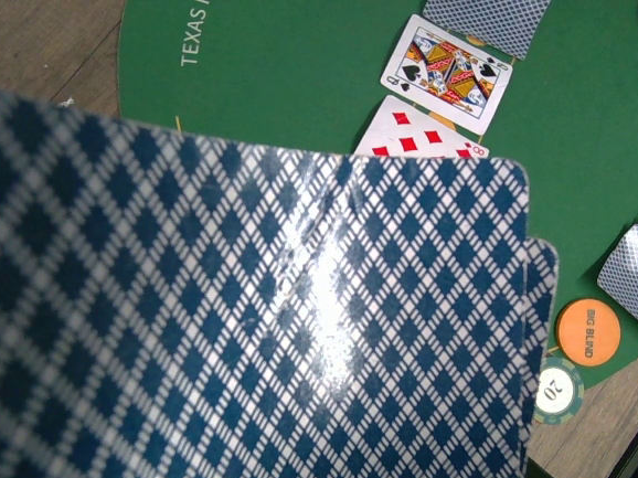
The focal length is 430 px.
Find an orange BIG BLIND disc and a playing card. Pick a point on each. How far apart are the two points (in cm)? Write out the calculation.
Orange BIG BLIND disc: pixel (589, 326), depth ≈ 31.0 cm
Playing card: pixel (437, 71), depth ≈ 31.0 cm
Gap in the image plane ≈ 21.4 cm
Depth gap = 31.0 - 31.0 = 0.0 cm
Straight-line distance = √(gap in the image plane² + depth gap²) = √(21.4² + 0.0²) = 21.4 cm
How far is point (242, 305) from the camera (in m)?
0.055
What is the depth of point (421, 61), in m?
0.309
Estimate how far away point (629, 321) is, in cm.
31.6
